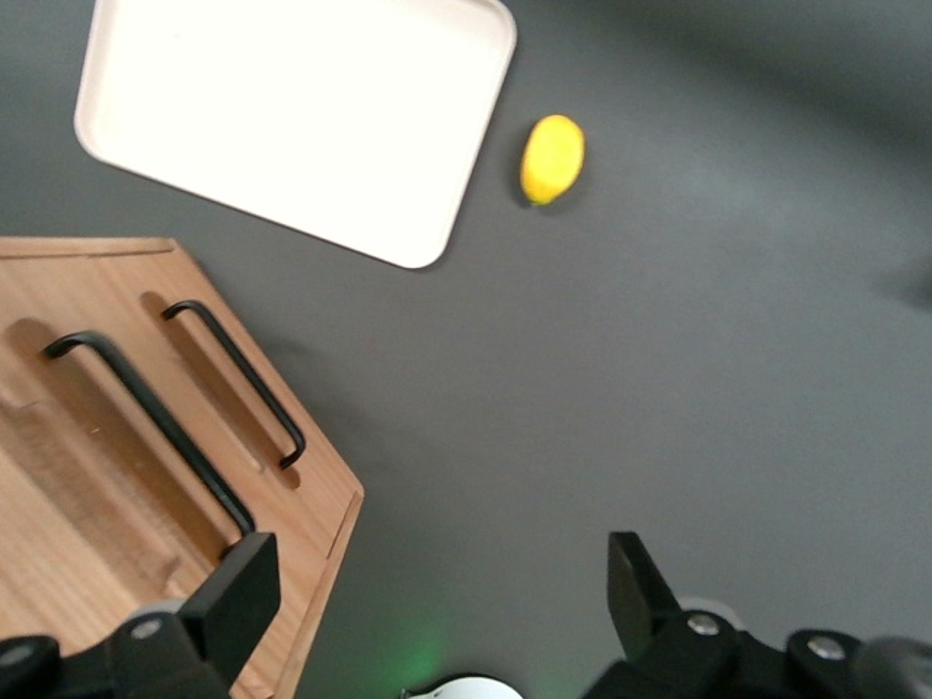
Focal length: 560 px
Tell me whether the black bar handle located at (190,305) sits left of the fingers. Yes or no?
yes
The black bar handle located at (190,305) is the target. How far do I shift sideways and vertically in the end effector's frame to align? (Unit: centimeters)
left 22.9 cm, up 5.0 cm
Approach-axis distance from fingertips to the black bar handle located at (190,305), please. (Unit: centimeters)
approximately 32.0 cm
